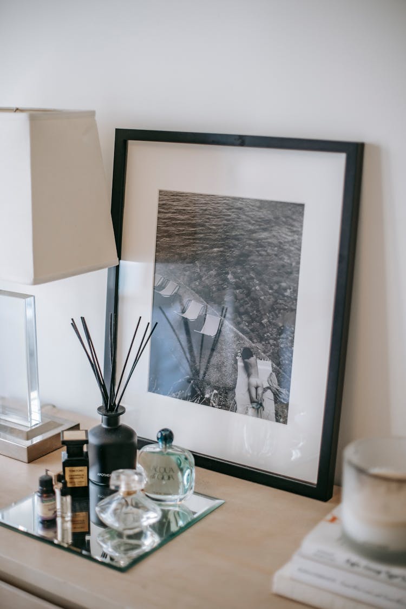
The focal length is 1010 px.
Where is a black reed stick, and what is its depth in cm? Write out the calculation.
Location: (95, 364)
Opposite edges: (111, 313), (113, 411)
Apparent size = √((113 - 111)² + (411 - 313)²) = 98 px
Real size ≈ 14.7 cm
Distance = focal length × real size / apparent size = 1010 × 14.7 / 98 = 151.5 cm
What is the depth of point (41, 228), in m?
1.44
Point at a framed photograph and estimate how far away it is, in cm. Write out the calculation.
Location: (236, 296)
Opposite edges: (218, 135), (260, 482)
Apparent size = √((260 - 218)² + (482 - 135)²) = 350 px
Real size ≈ 52.2 cm
Distance = focal length × real size / apparent size = 1010 × 52.2 / 350 = 150.6 cm
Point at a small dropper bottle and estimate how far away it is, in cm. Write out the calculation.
Location: (45, 498)
Opposite edges: (45, 469), (45, 522)
Apparent size = 522 - 469 = 53 px
Real size ≈ 7.3 cm
Distance = focal length × real size / apparent size = 1010 × 7.3 / 53 = 139.1 cm
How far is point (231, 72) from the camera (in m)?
1.51
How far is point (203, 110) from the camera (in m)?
1.54
